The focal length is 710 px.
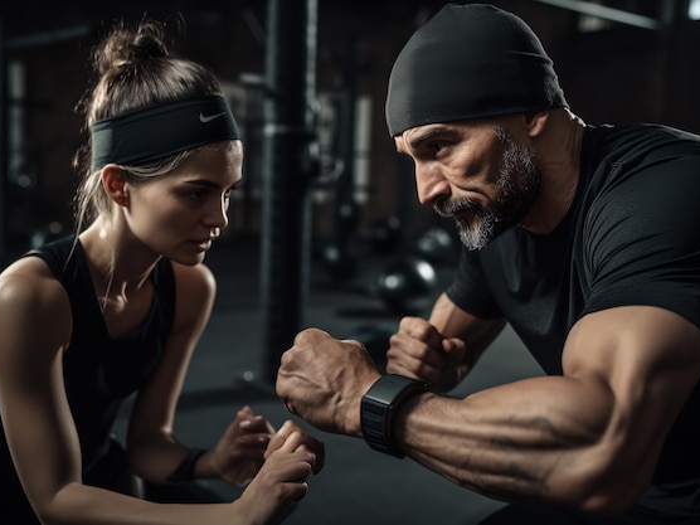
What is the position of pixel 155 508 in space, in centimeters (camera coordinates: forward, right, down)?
(102, -28, 35)

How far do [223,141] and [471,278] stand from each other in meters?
0.54

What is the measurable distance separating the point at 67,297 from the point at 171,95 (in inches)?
14.5

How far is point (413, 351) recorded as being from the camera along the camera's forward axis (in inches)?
48.9

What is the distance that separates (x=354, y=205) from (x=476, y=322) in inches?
153

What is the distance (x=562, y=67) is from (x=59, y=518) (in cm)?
879

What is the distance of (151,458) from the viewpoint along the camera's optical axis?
4.47 ft

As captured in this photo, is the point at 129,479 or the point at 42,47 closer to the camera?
the point at 129,479

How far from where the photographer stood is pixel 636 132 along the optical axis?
1064 mm

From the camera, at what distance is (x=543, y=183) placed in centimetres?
109

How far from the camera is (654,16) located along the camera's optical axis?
7.78 metres

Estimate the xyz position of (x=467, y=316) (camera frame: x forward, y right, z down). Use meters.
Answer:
(1.40, 0.23, 0.11)

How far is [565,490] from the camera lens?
75cm

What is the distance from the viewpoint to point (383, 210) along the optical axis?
10.4m

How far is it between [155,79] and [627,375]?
856 millimetres

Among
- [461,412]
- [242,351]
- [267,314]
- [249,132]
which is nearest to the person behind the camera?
[461,412]

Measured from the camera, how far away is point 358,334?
296 centimetres

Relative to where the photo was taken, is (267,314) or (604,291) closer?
(604,291)

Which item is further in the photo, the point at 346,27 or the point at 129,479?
the point at 346,27

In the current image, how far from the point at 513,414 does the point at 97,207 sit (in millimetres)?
790

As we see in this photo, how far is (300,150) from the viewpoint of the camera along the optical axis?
2629 millimetres

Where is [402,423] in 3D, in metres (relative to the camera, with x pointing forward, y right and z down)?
(0.84, 0.06, 0.19)

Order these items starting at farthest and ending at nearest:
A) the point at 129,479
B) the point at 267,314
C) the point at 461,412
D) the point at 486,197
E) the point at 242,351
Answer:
the point at 242,351
the point at 267,314
the point at 129,479
the point at 486,197
the point at 461,412
